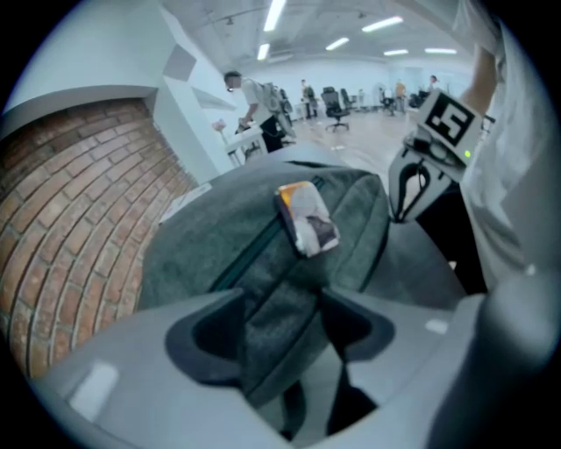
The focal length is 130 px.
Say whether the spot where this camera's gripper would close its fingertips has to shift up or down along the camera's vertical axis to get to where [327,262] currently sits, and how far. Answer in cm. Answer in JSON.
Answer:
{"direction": "up", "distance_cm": 2.3}

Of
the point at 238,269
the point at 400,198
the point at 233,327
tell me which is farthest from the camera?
the point at 400,198

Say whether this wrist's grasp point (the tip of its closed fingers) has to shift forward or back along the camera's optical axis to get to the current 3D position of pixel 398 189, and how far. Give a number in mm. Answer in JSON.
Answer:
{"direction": "forward", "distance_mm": 47}

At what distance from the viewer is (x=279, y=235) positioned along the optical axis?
10.5 cm

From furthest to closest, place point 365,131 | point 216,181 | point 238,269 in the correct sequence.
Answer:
1. point 365,131
2. point 216,181
3. point 238,269

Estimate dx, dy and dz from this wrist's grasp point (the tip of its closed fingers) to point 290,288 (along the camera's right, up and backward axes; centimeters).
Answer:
(-0.1, 0.5, 1.6)

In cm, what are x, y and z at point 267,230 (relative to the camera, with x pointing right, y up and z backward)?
(-1.1, -0.4, -10.7)

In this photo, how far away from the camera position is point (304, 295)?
0.092 m

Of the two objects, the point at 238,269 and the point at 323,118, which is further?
the point at 323,118

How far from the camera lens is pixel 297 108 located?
366.2 cm

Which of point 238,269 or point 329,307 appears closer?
point 329,307

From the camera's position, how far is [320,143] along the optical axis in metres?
2.552

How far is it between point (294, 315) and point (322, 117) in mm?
5451

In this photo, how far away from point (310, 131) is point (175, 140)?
3.660 metres

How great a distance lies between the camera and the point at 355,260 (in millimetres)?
105

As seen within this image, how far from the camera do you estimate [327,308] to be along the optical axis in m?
0.076

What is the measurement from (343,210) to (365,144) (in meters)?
3.009

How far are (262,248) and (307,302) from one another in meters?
0.054

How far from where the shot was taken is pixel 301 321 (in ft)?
0.275

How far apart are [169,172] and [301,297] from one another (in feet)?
2.995

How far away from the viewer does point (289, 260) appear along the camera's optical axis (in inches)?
3.94

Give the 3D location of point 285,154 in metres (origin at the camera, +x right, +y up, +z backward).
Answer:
(0.020, 0.331, -0.572)

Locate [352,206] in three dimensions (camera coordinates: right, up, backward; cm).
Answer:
(7.0, 1.8, -11.9)

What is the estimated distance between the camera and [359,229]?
0.114m

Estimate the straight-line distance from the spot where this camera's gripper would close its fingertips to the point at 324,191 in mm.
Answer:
93

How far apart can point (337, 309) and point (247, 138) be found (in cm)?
159.8

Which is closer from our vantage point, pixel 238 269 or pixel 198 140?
pixel 238 269
